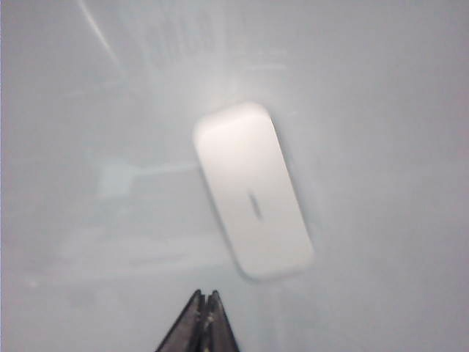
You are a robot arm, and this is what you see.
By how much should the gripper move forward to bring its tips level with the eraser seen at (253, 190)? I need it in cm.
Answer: 16.0 cm.
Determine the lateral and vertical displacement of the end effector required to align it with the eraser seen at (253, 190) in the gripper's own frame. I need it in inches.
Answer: 0.7 in to the right / 2.7 in down.
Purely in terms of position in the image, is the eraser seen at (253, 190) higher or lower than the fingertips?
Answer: Higher.
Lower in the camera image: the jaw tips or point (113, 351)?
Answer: Point (113, 351).
